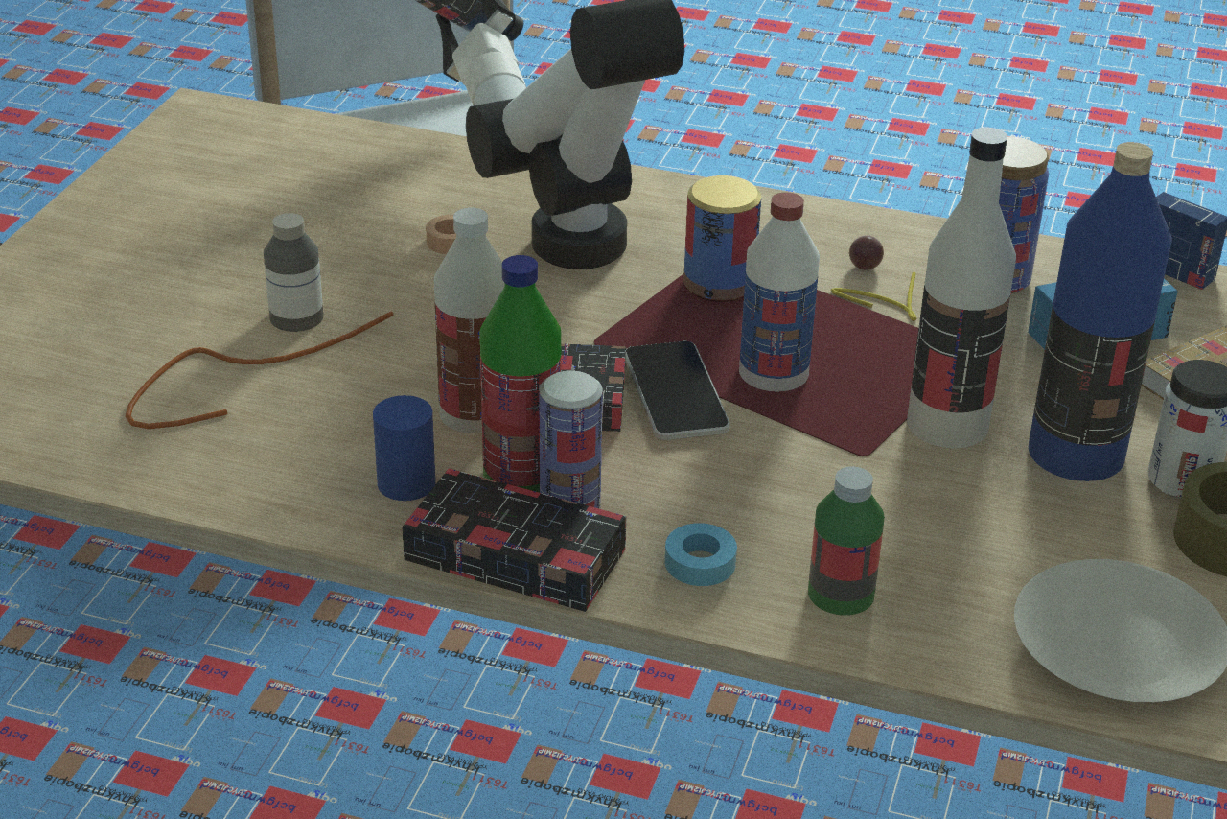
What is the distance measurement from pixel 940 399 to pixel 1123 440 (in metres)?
0.166

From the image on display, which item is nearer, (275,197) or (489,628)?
(275,197)

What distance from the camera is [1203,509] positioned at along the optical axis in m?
1.651

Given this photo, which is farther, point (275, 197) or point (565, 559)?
point (275, 197)

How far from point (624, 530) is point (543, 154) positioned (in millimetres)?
506

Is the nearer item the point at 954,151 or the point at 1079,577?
the point at 1079,577

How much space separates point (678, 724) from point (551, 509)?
1054 mm

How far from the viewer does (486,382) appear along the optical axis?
166.8 centimetres

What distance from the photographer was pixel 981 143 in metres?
1.642

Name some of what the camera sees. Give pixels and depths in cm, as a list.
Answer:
- plate (1122, 630): 159.1 cm
- phone (676, 390): 184.7 cm

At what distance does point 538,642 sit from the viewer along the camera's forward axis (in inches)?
108.98

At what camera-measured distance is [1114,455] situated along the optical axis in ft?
5.744

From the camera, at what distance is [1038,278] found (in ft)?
6.705

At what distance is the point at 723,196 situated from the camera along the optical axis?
194.7 cm

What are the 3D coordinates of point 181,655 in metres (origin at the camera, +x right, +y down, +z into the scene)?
(-0.604, 0.344, 2.732)

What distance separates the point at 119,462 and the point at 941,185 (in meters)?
2.440

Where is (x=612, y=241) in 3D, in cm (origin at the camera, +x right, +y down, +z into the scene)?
(-0.2, -17.5, 203.3)

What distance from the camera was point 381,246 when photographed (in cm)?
207.2
